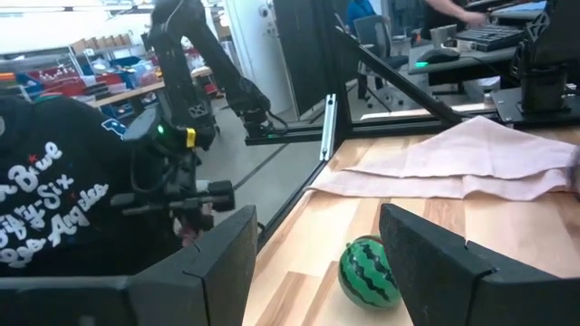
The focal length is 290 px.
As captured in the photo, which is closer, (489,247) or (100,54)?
(489,247)

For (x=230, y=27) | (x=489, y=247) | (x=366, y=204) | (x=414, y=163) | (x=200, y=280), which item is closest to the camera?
(x=200, y=280)

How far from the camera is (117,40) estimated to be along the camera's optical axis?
3.887 metres

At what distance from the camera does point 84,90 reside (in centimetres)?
251.4

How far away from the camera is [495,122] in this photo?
0.499m

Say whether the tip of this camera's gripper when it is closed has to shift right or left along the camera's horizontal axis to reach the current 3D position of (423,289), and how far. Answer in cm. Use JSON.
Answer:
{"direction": "right", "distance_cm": 2.5}

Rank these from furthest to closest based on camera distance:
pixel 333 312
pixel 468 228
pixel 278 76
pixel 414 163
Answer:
pixel 278 76, pixel 414 163, pixel 468 228, pixel 333 312

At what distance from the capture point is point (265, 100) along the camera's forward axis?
2.538 feet

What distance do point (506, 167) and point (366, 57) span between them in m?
0.313

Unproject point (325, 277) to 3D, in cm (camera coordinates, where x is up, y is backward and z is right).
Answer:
(-12.1, -31.2, 3.8)

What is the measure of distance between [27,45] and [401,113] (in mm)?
4273

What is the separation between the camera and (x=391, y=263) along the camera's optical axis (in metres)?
0.096

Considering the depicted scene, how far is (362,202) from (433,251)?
0.361m

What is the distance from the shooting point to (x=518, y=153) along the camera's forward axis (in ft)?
1.395

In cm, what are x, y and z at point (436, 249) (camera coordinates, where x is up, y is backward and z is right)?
(-2.1, -7.1, 3.5)

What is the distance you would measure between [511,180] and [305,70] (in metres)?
3.585

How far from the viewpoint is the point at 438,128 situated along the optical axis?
0.578 m

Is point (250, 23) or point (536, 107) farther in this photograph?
point (250, 23)

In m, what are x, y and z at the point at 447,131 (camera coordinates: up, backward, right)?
(0.059, -0.538, 0.288)

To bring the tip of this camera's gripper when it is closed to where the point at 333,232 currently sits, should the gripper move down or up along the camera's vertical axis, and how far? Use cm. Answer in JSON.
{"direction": "down", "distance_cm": 6.9}

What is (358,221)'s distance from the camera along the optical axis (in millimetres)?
388

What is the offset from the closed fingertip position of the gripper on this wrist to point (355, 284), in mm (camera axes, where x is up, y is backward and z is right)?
(-82, -134, 43)

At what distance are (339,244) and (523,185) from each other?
0.243 metres

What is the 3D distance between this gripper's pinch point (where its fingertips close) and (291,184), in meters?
0.423

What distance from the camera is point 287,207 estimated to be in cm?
46.1

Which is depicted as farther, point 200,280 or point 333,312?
point 333,312

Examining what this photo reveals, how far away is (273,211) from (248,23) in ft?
12.027
